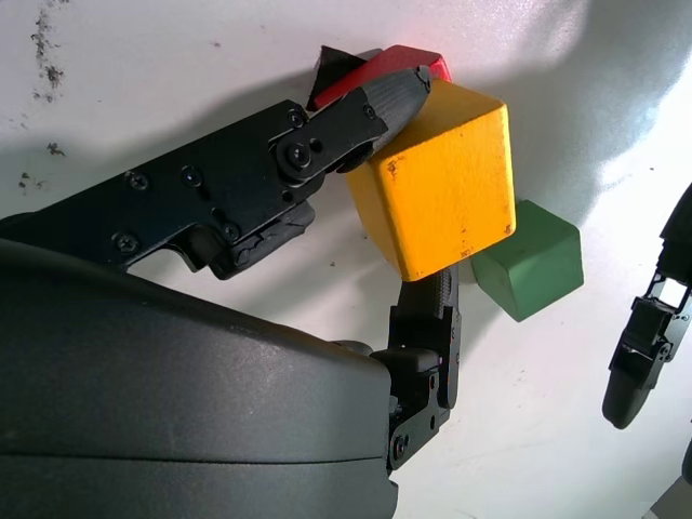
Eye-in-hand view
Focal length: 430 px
**Can you tell me whether the yellow block at pixel column 443, row 178 or the green block at pixel column 531, row 268 is closer to the camera?**
Should be the yellow block.

**Quick one: how much further out is the point at column 573, row 448 than the point at column 403, row 174? [millimeters]**
It's 310 millimeters deeper.

**What is the distance between the green block at pixel column 531, row 268 and the point at column 573, row 448, measured point to point? [millimeters]**
They're about 299 millimeters apart.

**Okay, the point at column 665, row 201 versus the point at column 413, row 167: which one's closer to the camera?**
Pretty sure it's the point at column 413, row 167.

**How far is the point at column 378, row 294 beyond the point at column 409, row 147 as seen from the camera? [millimeters]**
It's 149 millimeters deeper.

**What depth would a depth sensor at the camera report for the point at column 211, row 42? [millimeters]**
Close to 176 millimeters.

